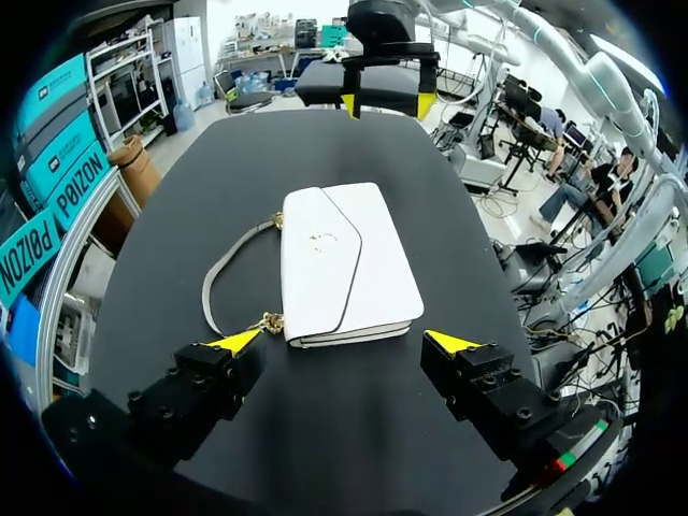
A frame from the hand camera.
[request] camera to the spot at pixel 304,355 distance pls
Roughly is fine. Spell it out.
[reply] Twenty-three centimetres.
[request] Work out whether the spot at pixel 224,319 or the spot at pixel 482,232 is the more distant one.
[reply] The spot at pixel 482,232.
[request] Compute the depth of the spot at pixel 316,353 in camera coordinates. Roughly is fine. Spell it out.
[reply] Twenty-three centimetres.
[request] What's the distance from my viewpoint to the spot at pixel 339,366? Roughly is fine. Spell it out.
[reply] Twenty-two centimetres.
[request] What is the Euclidean distance between the spot at pixel 304,355 and the spot at pixel 224,319? Roughly is fine. Spell it out.
[reply] Eleven centimetres.
[request] Depth check: which is nearer the camera, the spot at pixel 404,277 or the spot at pixel 271,105?
[reply] The spot at pixel 404,277.
